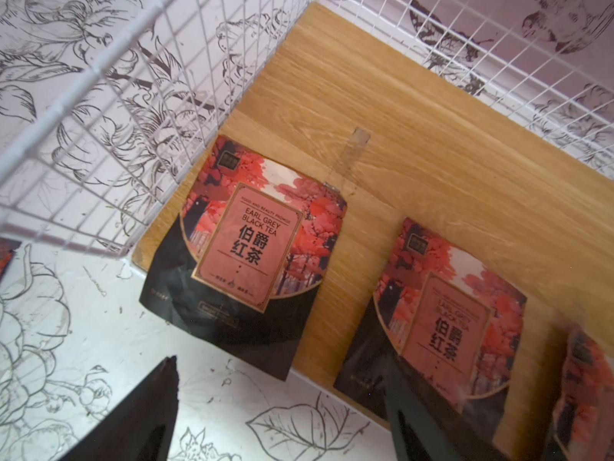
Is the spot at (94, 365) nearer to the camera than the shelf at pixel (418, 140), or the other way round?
That's the spot at (94, 365).

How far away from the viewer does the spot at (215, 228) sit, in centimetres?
Estimated at 12.6 cm.

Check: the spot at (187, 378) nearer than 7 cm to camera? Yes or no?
no

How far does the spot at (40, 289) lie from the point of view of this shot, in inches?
4.7 in, roughly.

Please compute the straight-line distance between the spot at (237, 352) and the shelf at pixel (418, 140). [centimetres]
Close to 15.4 cm.

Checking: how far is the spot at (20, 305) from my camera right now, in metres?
It's 0.115 m away.

